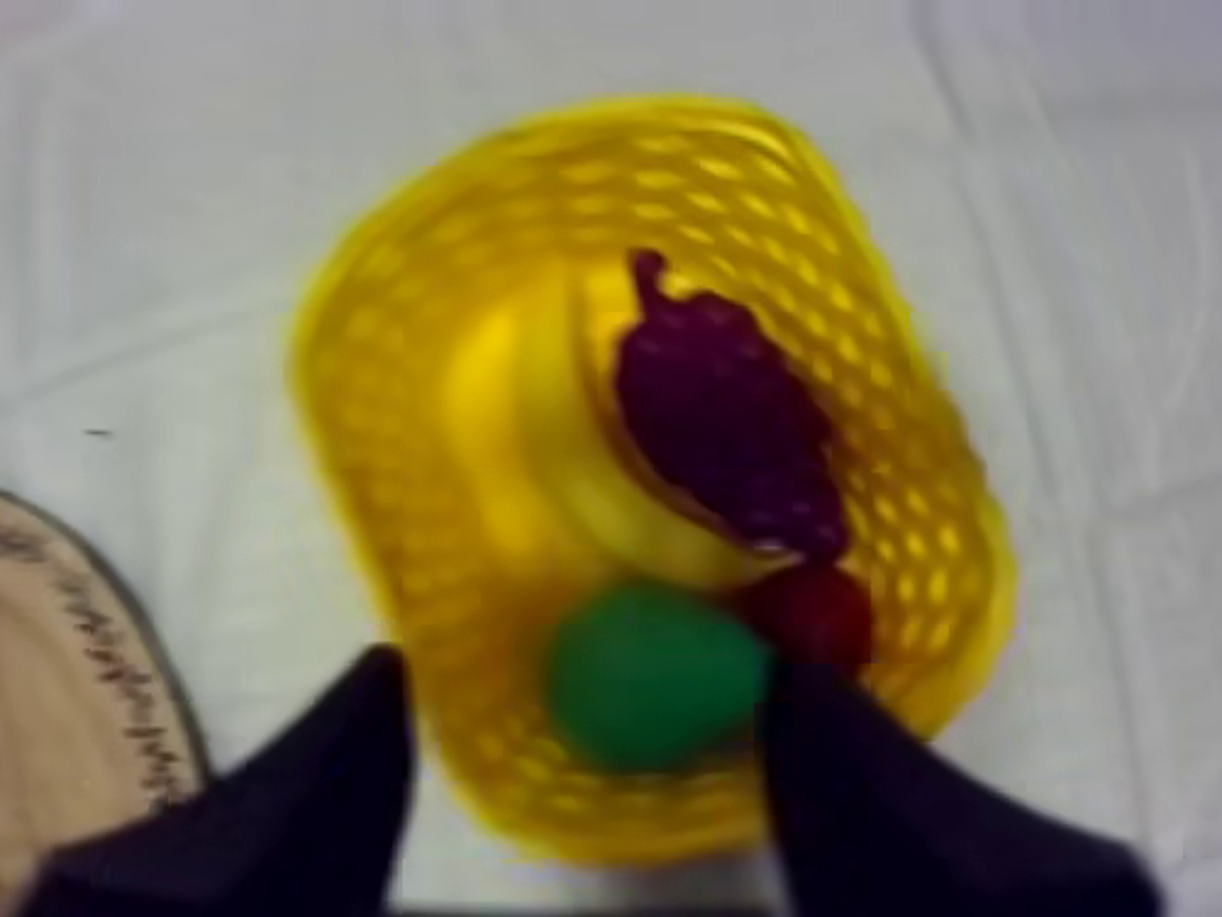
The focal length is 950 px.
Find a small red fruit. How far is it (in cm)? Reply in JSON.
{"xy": [806, 606], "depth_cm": 31.7}
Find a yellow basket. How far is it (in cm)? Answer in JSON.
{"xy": [679, 176], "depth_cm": 30.1}
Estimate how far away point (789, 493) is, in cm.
32.5
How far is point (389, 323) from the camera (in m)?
0.308
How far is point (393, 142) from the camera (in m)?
0.391
